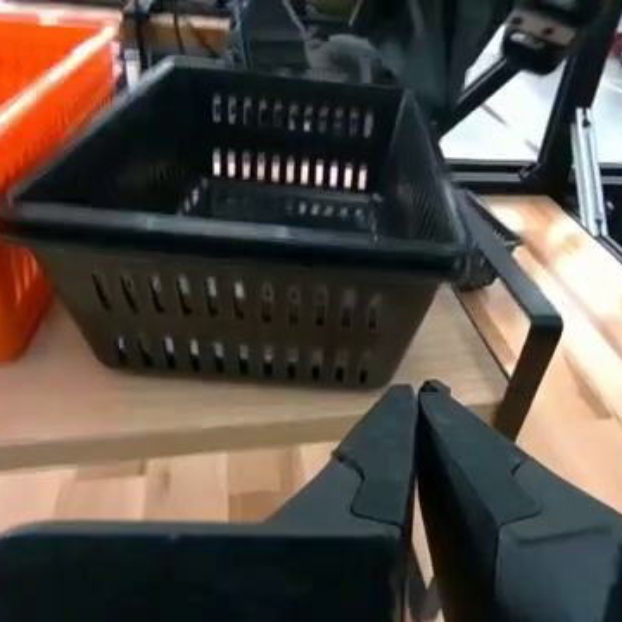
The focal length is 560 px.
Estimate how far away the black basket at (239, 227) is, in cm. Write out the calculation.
Actual size ≈ 11.1 cm
Edge pixels: (8, 201), (466, 241)
Size in the image = √((466 - 8)² + (241 - 201)²) = 460 px
Depth = focal length × actual size / size in the image = 560 × 11.1 / 460 = 13.5 cm
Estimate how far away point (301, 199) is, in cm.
27.3
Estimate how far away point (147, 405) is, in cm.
16.2
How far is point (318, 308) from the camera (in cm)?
14.9
